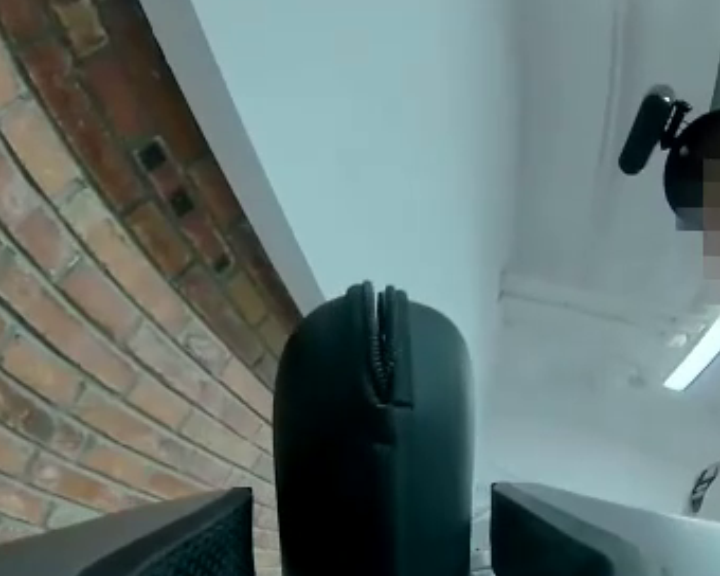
In this photo, of the spot at pixel (536,102) and the spot at pixel (507,92), the more distant one is the spot at pixel (536,102).
Seen from the camera, the spot at pixel (162,202) lies at a depth of forty centimetres.
Between the spot at pixel (437,267) and the spot at pixel (572,157), the lens is nearest to the spot at pixel (437,267).
From the lens, the spot at pixel (600,132) is about one hundred thirty-eight centimetres away.
The camera sees the spot at pixel (543,66) at a depth of one hundred thirty-four centimetres.
